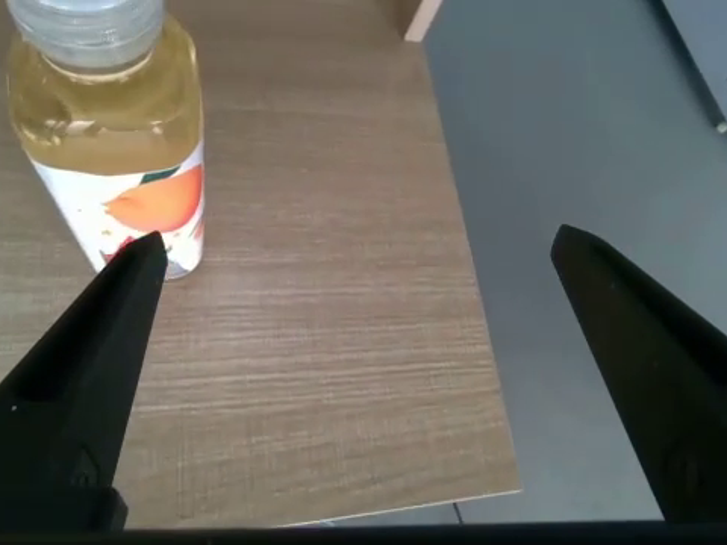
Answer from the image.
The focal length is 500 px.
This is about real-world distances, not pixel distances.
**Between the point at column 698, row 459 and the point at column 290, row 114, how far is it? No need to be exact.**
around 0.31 metres

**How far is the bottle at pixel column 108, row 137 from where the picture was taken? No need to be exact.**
around 0.15 metres

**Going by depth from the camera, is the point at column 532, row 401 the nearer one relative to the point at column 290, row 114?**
nope

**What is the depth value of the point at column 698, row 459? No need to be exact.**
around 0.08 metres

